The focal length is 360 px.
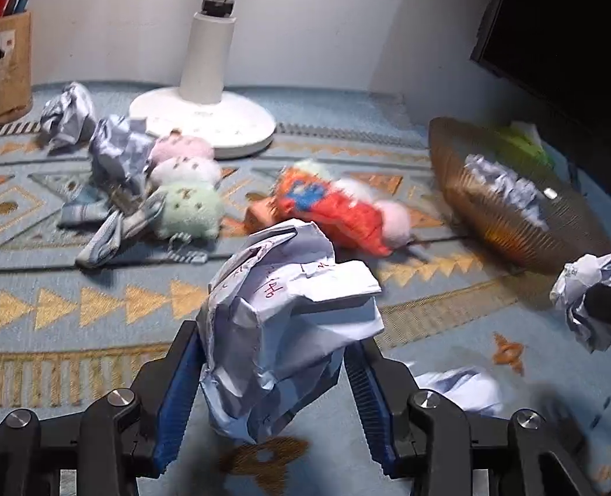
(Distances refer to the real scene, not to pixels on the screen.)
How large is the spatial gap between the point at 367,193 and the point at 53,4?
41.1 centimetres

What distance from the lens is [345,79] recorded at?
50.2 centimetres

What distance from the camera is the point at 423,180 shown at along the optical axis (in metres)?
0.425

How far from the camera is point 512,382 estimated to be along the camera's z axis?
21.9 centimetres

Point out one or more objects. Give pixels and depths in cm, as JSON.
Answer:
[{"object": "brown round basket", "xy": [556, 222], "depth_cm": 40.6}, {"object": "striped cloth", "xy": [118, 222], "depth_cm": 19.1}, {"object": "orange packet", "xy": [328, 204], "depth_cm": 23.6}, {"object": "crumpled white paper ball", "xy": [282, 315], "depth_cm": 9.0}, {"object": "white desk lamp", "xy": [212, 82], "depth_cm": 35.6}, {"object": "plush toys", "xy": [188, 187], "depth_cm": 22.5}]

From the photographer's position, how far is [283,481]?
13.7 centimetres

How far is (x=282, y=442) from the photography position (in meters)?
0.152

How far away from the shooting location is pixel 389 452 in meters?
0.069

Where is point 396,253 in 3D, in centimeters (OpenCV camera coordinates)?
(7.6, 0.5, 29.1)

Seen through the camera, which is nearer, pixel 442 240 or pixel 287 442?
pixel 287 442

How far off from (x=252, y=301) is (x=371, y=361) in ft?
0.125

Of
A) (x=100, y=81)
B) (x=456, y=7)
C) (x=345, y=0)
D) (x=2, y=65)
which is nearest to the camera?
(x=2, y=65)

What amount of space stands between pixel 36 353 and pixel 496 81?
2.654 feet

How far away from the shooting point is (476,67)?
1.852 feet

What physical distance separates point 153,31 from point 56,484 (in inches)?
17.72

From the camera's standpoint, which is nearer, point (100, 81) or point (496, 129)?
point (100, 81)

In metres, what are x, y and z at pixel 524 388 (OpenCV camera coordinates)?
(0.166, 0.105, 0.217)

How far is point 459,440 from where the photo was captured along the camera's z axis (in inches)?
2.58
